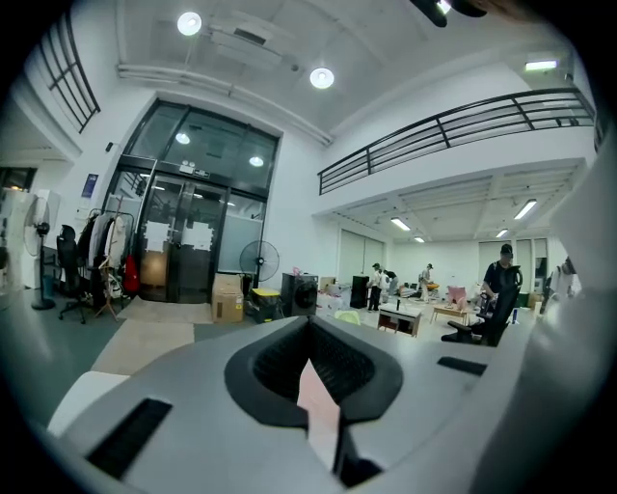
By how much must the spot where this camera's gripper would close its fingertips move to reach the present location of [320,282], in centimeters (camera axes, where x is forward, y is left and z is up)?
(446.8, -40.6, -110.1)

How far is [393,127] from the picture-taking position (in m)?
2.68

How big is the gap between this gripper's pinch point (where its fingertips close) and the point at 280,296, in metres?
2.84

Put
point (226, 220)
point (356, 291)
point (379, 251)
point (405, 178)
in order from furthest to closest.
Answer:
point (379, 251) → point (356, 291) → point (226, 220) → point (405, 178)

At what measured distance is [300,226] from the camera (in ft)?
13.78

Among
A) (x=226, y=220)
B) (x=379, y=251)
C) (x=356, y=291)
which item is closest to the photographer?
(x=226, y=220)

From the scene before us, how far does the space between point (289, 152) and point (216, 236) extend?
322.7cm

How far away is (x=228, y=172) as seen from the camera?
328.8 centimetres

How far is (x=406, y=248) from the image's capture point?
721.6 cm

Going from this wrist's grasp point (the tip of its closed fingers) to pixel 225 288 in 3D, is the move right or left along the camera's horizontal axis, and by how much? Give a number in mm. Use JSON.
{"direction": "left", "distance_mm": 1612}

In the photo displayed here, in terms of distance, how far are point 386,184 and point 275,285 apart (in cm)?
344.6

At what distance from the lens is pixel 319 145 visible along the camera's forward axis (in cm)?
473.2

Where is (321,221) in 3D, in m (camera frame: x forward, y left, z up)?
(4.687, -0.452, 0.805)

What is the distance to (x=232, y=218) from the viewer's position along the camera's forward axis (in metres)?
3.35

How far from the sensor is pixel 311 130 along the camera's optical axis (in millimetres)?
4119

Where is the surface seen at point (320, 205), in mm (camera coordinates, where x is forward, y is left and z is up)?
(4141, -376, 1167)

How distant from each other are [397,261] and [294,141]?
25.425ft

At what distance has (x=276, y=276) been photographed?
12.124 feet

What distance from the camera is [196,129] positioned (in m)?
2.71

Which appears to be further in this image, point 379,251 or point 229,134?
point 379,251

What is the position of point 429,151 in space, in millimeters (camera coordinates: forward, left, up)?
(2029, -2342, 1814)

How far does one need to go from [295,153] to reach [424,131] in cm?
353.0

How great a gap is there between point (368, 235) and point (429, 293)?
13.258ft

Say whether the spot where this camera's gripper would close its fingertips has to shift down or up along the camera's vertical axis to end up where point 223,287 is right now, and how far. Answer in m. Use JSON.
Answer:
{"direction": "down", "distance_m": 0.746}

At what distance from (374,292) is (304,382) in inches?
173.48

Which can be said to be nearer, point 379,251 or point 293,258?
point 293,258
